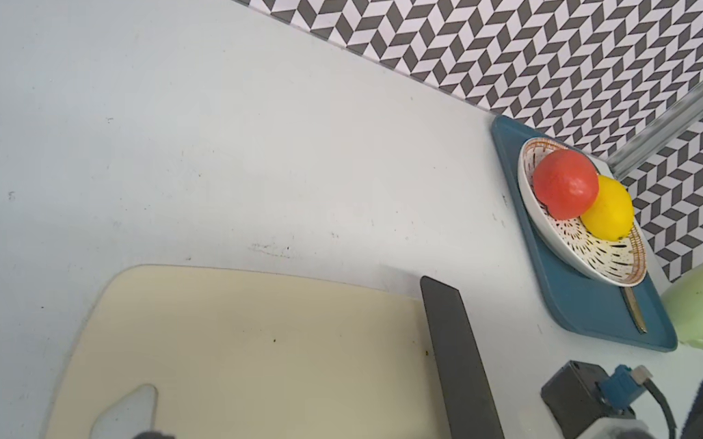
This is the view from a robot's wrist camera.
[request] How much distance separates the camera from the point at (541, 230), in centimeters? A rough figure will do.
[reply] I'd estimate 53 cm.
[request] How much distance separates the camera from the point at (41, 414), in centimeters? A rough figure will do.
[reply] I'd estimate 24 cm.
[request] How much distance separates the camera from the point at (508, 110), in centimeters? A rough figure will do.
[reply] I'd estimate 71 cm.
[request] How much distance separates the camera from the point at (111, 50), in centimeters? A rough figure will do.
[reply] I'd estimate 38 cm.
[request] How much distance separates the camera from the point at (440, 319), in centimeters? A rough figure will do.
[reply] I'd estimate 38 cm.
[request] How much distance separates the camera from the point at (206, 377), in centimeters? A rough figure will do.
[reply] I'd estimate 29 cm.
